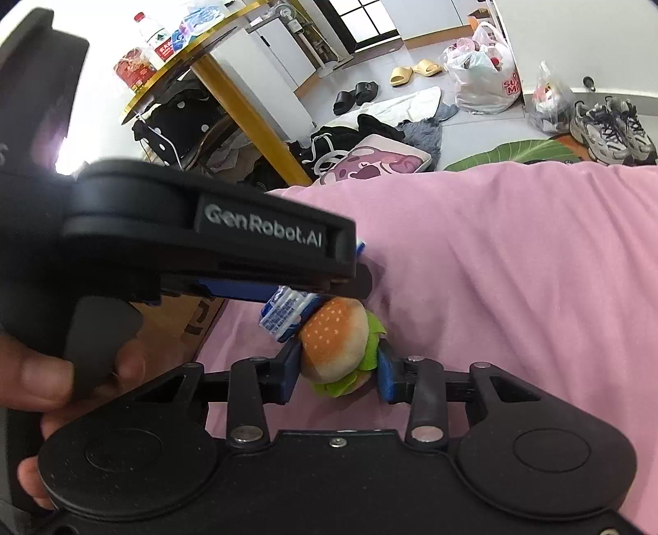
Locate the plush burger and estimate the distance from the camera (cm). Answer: (335, 344), 13cm
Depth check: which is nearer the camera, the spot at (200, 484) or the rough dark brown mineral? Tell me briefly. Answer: There isn't a rough dark brown mineral in this view.
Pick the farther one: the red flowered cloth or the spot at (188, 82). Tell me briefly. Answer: I can't see the red flowered cloth here.
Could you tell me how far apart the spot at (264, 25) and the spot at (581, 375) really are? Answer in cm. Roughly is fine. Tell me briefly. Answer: ~278cm
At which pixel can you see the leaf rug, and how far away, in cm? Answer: (514, 154), 77cm
